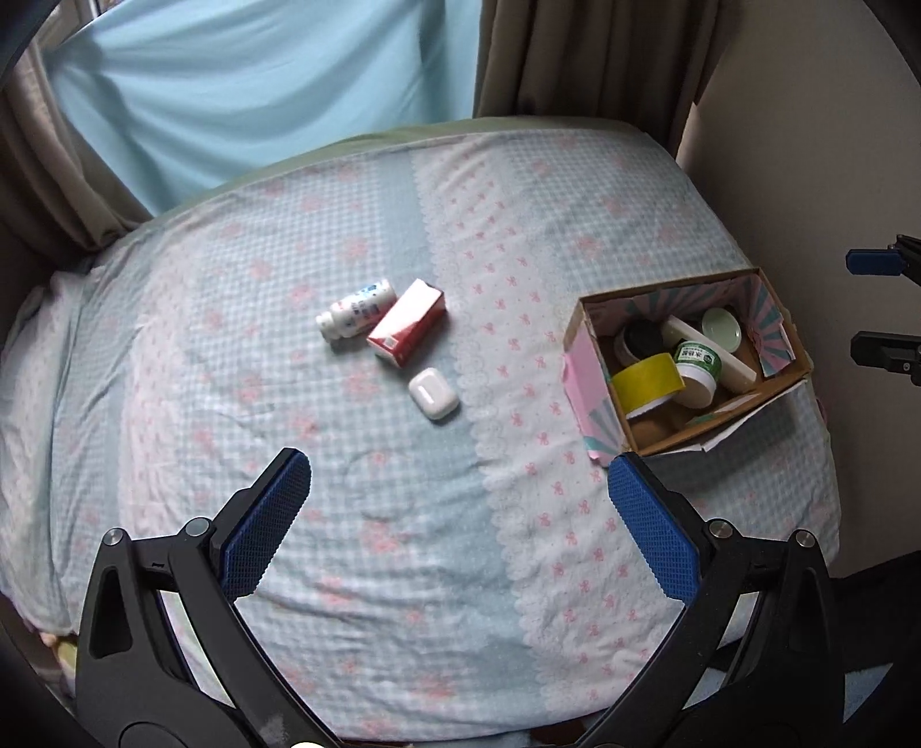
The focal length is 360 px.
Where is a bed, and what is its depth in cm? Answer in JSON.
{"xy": [231, 438], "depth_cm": 39.6}
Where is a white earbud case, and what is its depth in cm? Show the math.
Location: (433, 393)
Endpoints: (418, 374), (448, 415)
Size in pixels = sqrt((448 - 418)^2 + (415 - 374)^2) = 51 px
Physical size ≈ 6.0 cm
Distance from the camera = focal length * physical size / size in pixels = 360 * 6.0 / 51 = 42.4 cm
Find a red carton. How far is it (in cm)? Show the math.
Location: (407, 329)
Endpoints: (380, 357), (435, 287)
Size in pixels = sqrt((435 - 380)^2 + (357 - 287)^2) = 89 px
Physical size ≈ 10.9 cm
Distance from the camera = focal length * physical size / size in pixels = 360 * 10.9 / 89 = 44.1 cm
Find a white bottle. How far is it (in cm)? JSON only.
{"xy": [357, 315], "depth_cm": 42.8}
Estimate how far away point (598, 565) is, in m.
0.320
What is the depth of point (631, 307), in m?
0.381
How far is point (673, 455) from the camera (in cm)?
36.9
